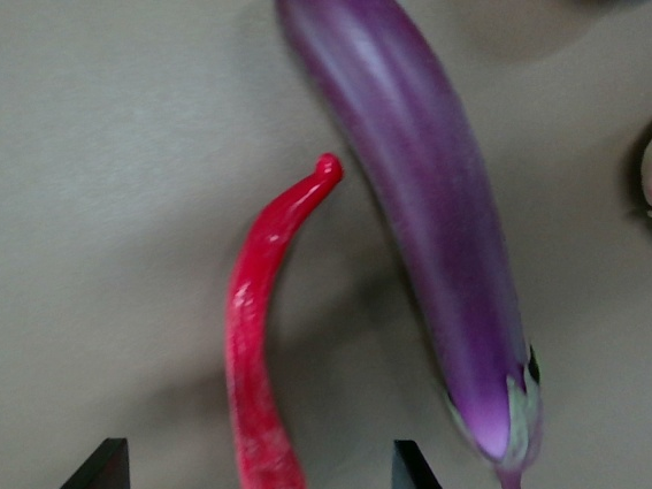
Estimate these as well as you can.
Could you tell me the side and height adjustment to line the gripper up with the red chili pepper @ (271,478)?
0.3 cm right, then 2.3 cm down
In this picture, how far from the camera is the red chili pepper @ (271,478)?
18.9 cm
